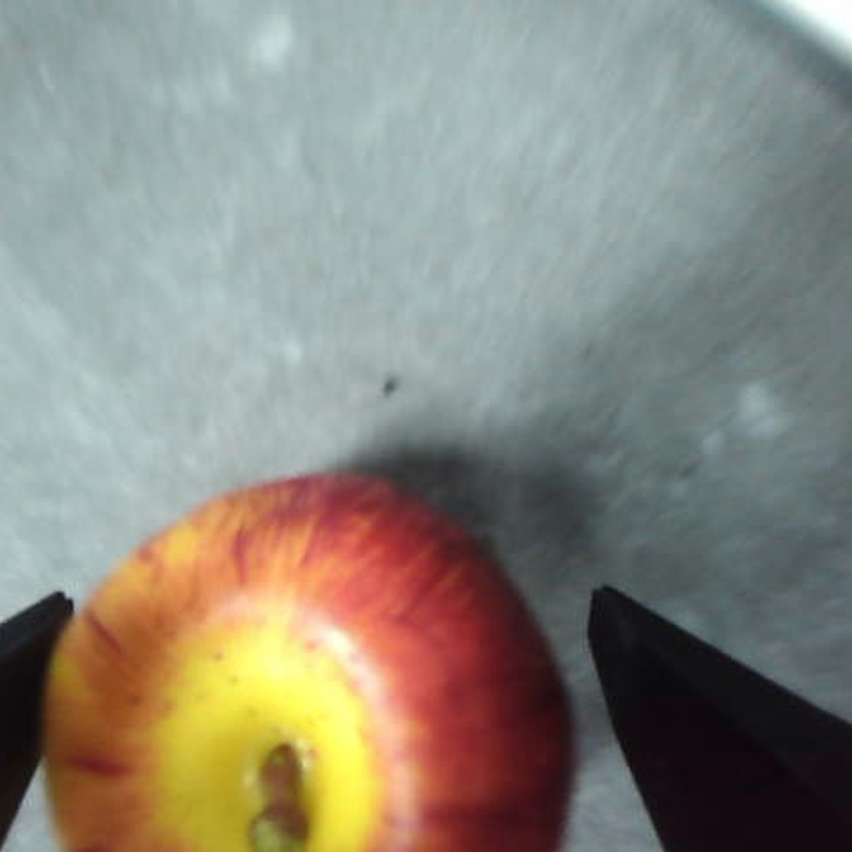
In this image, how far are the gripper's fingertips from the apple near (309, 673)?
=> 31 millimeters
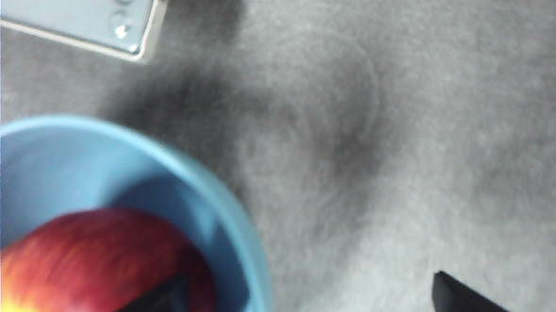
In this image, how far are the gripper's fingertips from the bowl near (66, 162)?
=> 101 millimeters
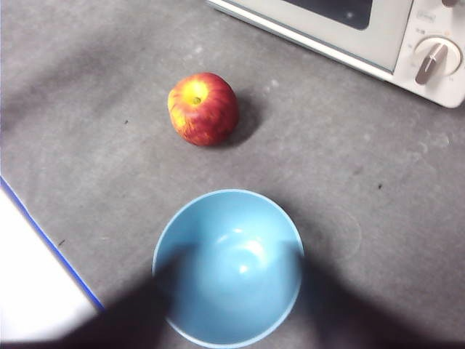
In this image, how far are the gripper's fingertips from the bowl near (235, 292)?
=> 176 millimeters
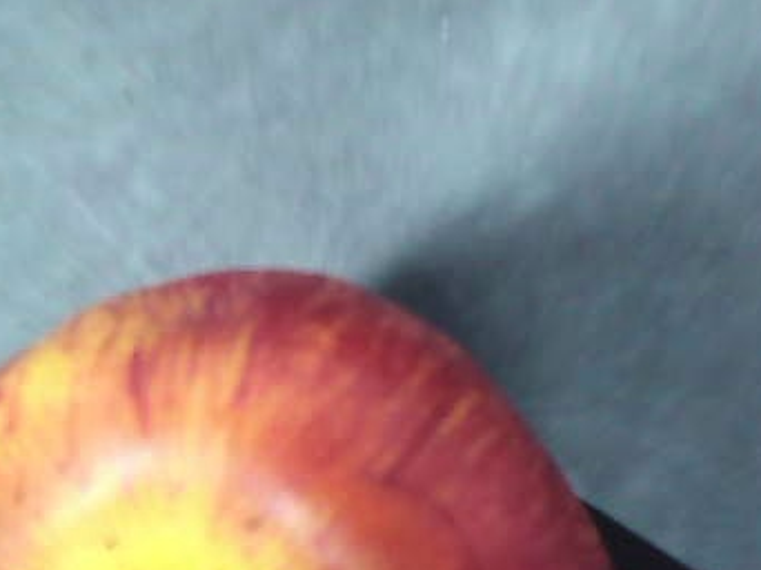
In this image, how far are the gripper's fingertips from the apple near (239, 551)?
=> 47 millimeters
